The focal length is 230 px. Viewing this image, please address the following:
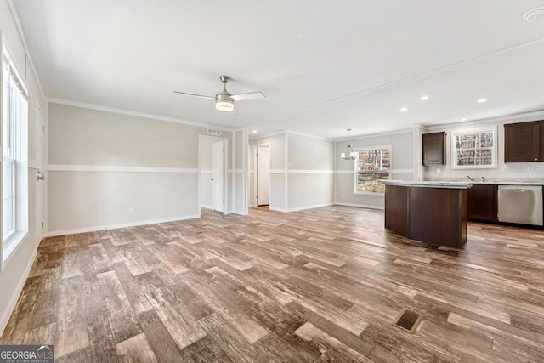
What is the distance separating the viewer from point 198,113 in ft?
16.9

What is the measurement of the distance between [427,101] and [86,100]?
21.4ft

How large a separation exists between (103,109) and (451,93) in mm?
6611

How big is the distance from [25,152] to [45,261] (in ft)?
4.67

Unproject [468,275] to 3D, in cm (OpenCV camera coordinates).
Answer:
(217, 104, 251)

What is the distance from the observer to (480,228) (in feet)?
16.0

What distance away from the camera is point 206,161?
8008 millimetres

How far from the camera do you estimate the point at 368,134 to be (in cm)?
774

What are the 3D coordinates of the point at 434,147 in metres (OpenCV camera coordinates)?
(4.52, -0.94, 6.32)

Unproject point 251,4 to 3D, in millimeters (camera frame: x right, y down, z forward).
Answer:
(-177, -1501, 1934)

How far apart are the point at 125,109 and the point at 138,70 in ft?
7.24

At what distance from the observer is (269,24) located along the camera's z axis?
85.8 inches

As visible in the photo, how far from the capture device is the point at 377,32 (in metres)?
2.29

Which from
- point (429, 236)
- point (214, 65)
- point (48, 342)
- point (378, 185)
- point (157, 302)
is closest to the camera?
point (48, 342)

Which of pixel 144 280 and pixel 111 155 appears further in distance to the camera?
pixel 111 155

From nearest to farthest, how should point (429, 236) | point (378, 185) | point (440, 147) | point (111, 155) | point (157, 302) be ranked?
point (157, 302) → point (429, 236) → point (111, 155) → point (440, 147) → point (378, 185)

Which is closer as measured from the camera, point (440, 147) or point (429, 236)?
point (429, 236)

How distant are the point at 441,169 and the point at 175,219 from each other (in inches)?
289

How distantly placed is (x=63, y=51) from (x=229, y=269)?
10.5 feet

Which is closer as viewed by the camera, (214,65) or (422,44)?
(422,44)

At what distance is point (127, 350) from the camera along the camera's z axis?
1433 millimetres

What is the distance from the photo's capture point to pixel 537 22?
2.12 meters

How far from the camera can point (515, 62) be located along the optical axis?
285 cm
